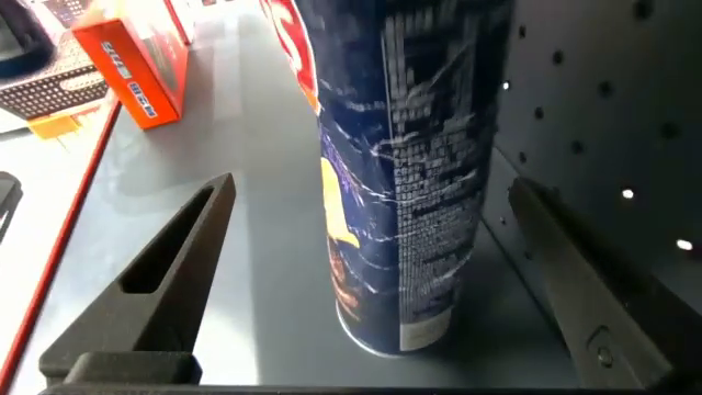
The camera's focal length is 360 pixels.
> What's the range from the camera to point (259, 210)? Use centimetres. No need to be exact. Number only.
29
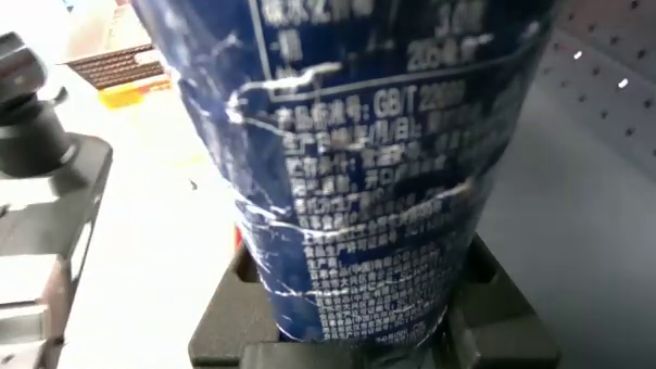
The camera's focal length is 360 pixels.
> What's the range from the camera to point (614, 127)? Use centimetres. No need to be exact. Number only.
26
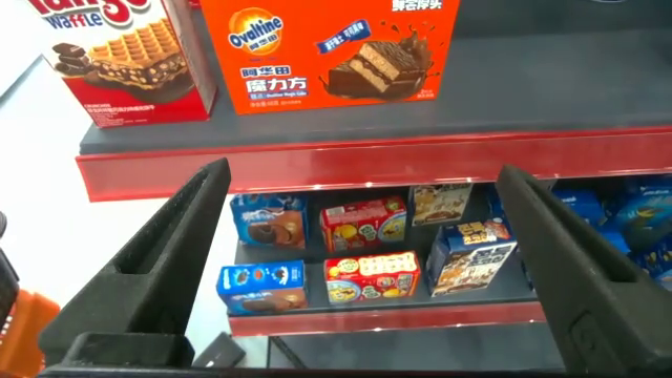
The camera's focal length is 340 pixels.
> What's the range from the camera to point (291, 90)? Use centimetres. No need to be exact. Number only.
27
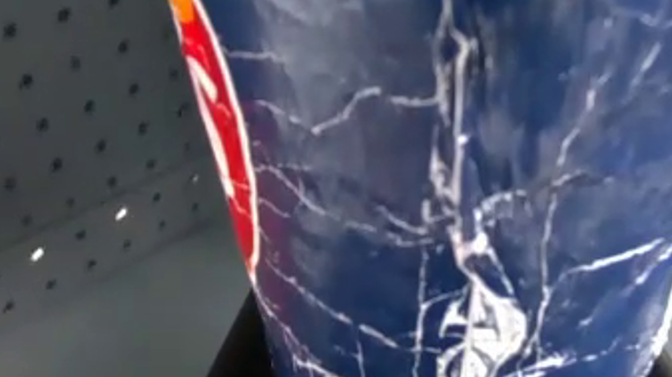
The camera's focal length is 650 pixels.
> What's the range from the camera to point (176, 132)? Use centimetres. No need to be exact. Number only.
39
